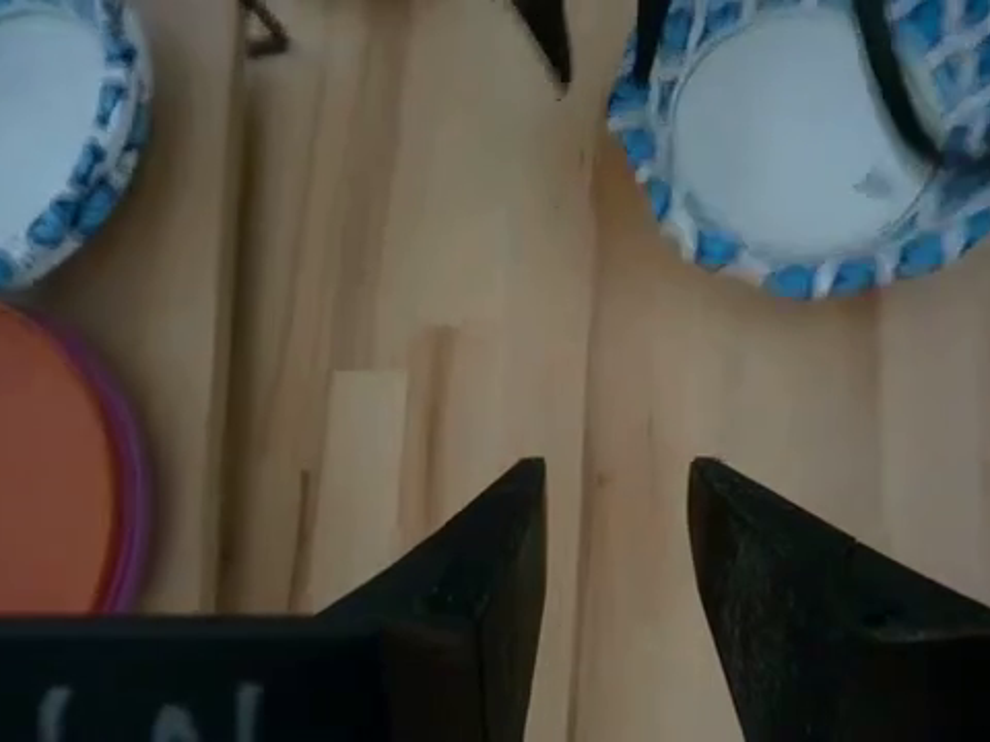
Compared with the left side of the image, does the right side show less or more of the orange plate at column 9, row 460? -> Less.
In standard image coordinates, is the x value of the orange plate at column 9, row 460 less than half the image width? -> Yes.
